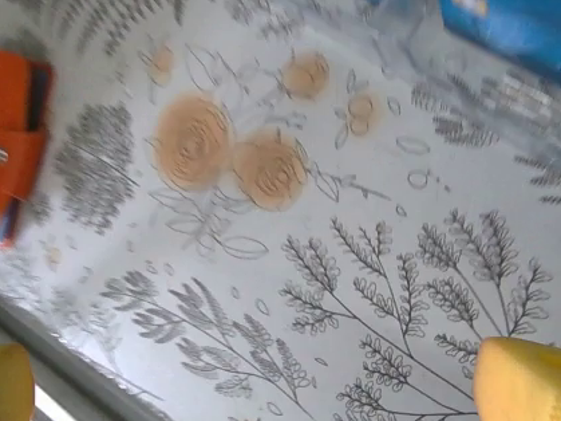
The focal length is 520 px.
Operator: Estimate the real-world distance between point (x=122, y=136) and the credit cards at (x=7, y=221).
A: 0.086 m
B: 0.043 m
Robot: A
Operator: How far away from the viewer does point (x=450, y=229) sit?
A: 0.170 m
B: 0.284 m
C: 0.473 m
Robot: A
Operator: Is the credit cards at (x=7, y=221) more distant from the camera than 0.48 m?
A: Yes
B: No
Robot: B
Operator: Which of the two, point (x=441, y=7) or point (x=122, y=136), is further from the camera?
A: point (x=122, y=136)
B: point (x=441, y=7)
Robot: A
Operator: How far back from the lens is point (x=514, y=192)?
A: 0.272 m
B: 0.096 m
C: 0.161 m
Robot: C
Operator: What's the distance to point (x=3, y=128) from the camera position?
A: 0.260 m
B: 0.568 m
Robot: A
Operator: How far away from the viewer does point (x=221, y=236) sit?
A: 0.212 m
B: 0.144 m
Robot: A
